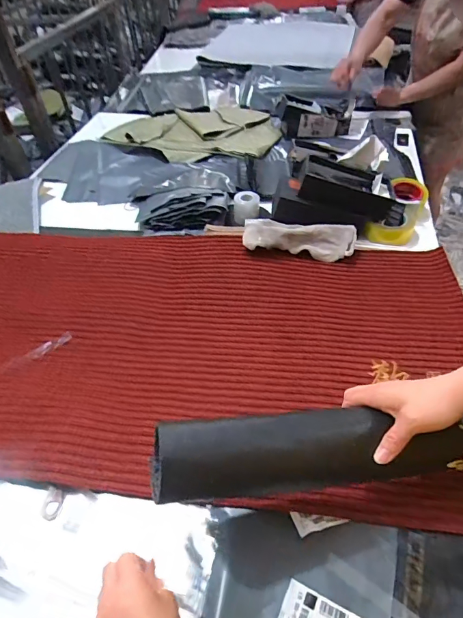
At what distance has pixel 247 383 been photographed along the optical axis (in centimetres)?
69.2

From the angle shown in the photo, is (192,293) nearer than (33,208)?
Yes

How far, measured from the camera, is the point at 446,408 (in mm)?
405

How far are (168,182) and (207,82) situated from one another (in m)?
1.215

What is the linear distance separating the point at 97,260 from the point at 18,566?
63.9cm

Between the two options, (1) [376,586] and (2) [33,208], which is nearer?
(1) [376,586]

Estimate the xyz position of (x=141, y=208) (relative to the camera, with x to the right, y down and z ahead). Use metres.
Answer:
(-0.255, -0.284, 1.105)

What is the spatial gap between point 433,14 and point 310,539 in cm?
149.1

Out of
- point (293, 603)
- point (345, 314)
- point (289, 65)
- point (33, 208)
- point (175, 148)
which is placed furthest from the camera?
point (289, 65)

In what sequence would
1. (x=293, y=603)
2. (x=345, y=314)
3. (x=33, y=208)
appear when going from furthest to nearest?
1. (x=33, y=208)
2. (x=345, y=314)
3. (x=293, y=603)

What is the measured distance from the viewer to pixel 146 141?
1.364m

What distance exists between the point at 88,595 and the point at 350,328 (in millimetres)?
597

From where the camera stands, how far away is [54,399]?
656 millimetres

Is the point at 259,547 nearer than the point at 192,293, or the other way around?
the point at 259,547

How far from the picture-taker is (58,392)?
0.671 meters

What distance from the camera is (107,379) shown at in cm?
70.3

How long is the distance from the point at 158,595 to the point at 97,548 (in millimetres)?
157

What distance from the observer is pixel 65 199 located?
47.22 inches

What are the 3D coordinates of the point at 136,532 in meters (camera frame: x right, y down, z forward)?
(-0.129, 0.302, 0.525)

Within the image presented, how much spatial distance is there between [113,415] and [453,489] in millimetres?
527

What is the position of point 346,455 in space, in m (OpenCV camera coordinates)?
(0.124, 0.158, 0.420)

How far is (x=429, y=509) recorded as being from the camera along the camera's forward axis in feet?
1.764

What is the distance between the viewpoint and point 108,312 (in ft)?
2.698
